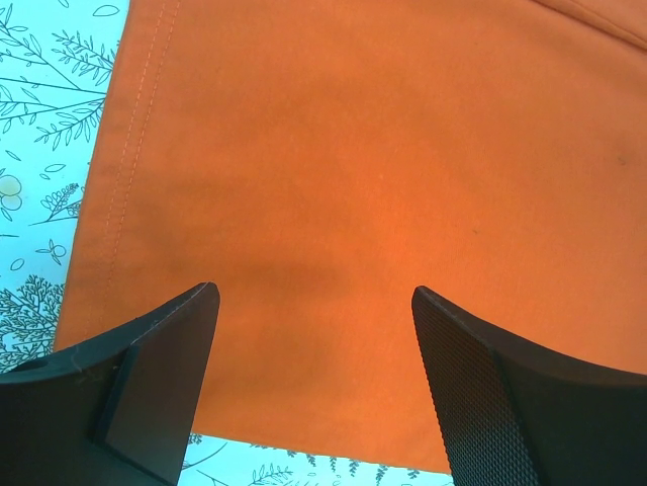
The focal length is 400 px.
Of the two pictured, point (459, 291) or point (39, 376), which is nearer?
point (39, 376)

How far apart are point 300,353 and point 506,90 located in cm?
18.4

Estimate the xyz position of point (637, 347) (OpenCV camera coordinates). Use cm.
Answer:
(21.0, 6.6, 25.6)

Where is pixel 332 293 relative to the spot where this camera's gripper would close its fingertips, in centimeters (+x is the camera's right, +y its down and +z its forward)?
(1.0, 0.7, 6.5)

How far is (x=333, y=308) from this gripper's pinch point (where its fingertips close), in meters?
0.069

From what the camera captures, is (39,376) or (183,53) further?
(183,53)

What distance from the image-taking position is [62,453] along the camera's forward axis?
0.064 meters

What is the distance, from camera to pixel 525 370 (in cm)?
7.2

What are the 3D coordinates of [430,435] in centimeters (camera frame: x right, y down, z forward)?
(6.9, 11.4, 23.7)

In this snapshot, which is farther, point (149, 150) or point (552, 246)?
point (552, 246)

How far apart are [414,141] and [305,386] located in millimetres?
146

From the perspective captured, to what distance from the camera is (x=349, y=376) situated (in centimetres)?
22.3

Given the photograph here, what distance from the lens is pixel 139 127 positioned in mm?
188

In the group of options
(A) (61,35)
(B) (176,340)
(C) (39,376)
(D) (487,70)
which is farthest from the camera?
(D) (487,70)

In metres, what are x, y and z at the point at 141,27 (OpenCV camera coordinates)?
(-0.081, -0.102, 0.182)

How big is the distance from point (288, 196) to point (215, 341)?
0.084 m

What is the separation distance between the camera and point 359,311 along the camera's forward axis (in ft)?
0.717

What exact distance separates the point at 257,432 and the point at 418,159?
0.173 m

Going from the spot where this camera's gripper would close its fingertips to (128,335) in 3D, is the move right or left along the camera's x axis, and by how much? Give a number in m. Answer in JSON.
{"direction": "left", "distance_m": 0.043}

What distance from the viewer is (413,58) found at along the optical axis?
0.675 feet

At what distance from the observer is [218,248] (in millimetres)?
201

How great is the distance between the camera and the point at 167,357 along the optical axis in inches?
4.02

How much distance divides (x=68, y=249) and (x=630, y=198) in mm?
317

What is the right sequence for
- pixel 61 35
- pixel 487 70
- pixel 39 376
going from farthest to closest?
1. pixel 487 70
2. pixel 61 35
3. pixel 39 376

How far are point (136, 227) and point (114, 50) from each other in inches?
3.27

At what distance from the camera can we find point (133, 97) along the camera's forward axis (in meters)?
0.186

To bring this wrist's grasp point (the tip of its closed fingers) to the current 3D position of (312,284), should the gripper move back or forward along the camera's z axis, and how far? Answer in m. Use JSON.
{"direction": "forward", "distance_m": 0.063}
